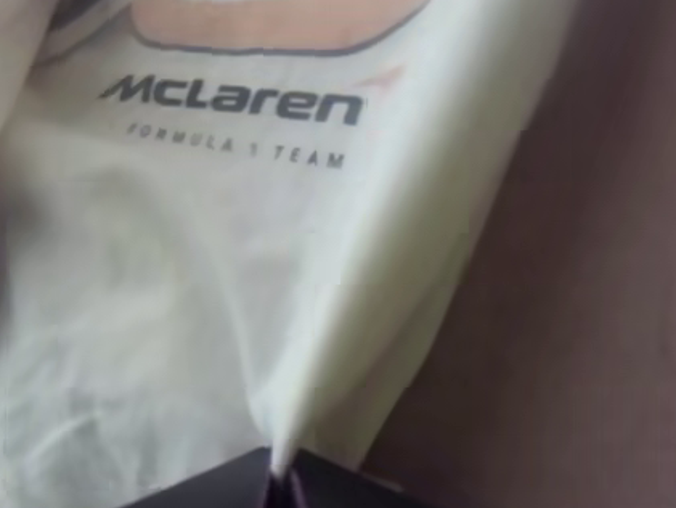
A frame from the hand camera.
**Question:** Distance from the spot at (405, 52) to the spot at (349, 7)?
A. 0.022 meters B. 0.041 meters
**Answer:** A

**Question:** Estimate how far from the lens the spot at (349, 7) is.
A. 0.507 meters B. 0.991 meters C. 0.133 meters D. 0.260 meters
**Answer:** C

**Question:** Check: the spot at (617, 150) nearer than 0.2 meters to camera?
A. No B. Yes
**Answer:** B

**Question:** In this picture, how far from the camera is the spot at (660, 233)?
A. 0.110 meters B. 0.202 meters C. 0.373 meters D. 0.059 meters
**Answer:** A

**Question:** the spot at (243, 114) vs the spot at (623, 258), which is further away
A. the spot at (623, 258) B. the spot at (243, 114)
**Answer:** B

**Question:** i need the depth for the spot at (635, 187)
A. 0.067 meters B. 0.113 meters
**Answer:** B

